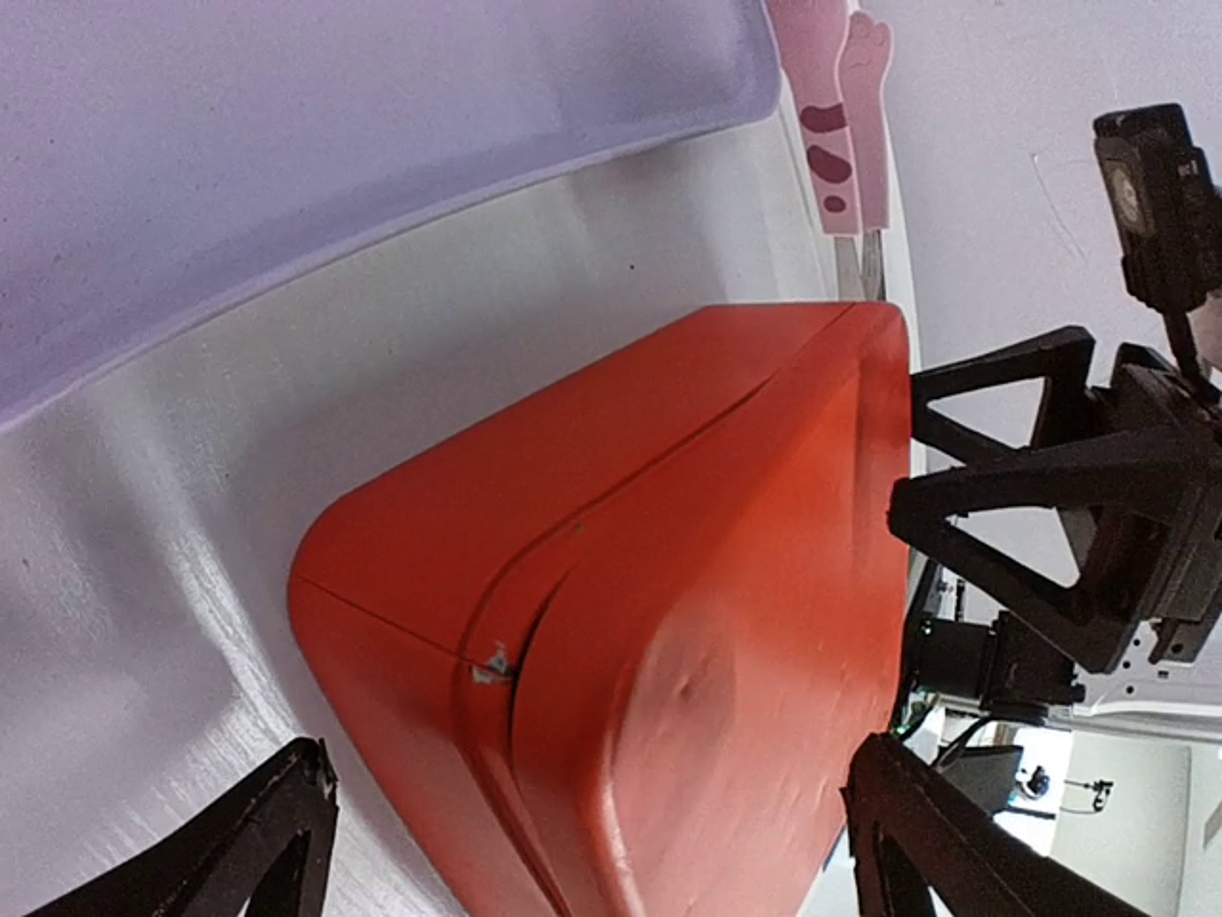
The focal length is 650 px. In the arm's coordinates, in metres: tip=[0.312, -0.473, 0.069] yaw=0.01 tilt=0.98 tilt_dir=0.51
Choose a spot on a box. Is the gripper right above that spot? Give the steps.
Box: at (631, 575)
Going straight down, the gripper lands at: (591, 783)
Offset right in the image ≈ 0.000 m
Offset up in the image ≈ 0.036 m
Image right, in the arm's axes = (cos(yaw), sin(yaw)) = (cos(0.01), sin(0.01)) = (1.000, 0.010)
Image up, in the arm's axes = (-sin(yaw), cos(yaw)) = (-0.010, 1.000)
Move = offset right × image right + offset up × image up = 0.000 × (1.000, 0.010) + 0.036 × (-0.010, 1.000) = (0.000, 0.036) m
Target = tip + move = (0.312, -0.473) + (0.000, 0.036) = (0.312, -0.437) m
Length of the move = √(0.000² + 0.036²) = 0.036 m
Lined up (within 0.02 m)? 0.036 ≥ 0.02, so no
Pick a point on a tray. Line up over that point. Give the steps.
Tray: at (289, 155)
Going straight down, the gripper lands at: (591, 783)
Offset right in the image ≈ -0.023 m
Offset up in the image ≈ 0.106 m
Image right, in the arm's axes = (cos(yaw), sin(yaw)) = (cos(0.01), sin(0.01)) = (1.000, 0.010)
Image up, in the arm's axes = (-sin(yaw), cos(yaw)) = (-0.010, 1.000)
Move = offset right × image right + offset up × image up = -0.023 × (1.000, 0.010) + 0.106 × (-0.010, 1.000) = (-0.024, 0.106) m
Target = tip + move = (0.312, -0.473) + (-0.024, 0.106) = (0.288, -0.367) m
Length of the move = √((-0.024)² + 0.106²) = 0.109 m
Lined up already (within 0.02 m)? 0.109 ≥ 0.02, so no
